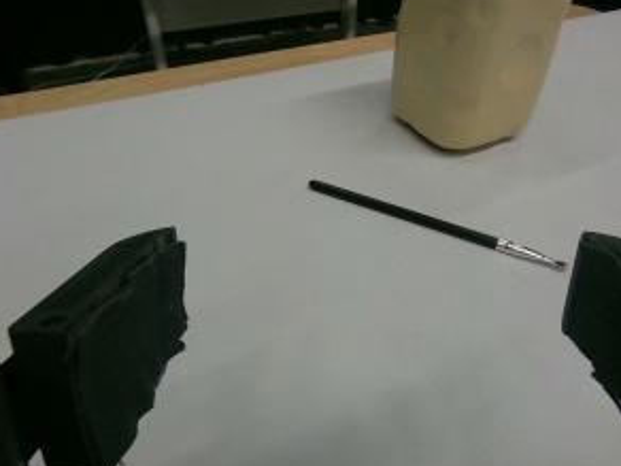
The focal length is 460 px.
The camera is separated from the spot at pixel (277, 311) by 21.5 centimeters.
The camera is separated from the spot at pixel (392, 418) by 17.5 centimeters.
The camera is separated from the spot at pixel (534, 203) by 27.6 centimeters.
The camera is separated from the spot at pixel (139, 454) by 16.7 centimeters.
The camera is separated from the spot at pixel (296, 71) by 42.3 centimeters.
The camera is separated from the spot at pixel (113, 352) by 7.1 centimeters.
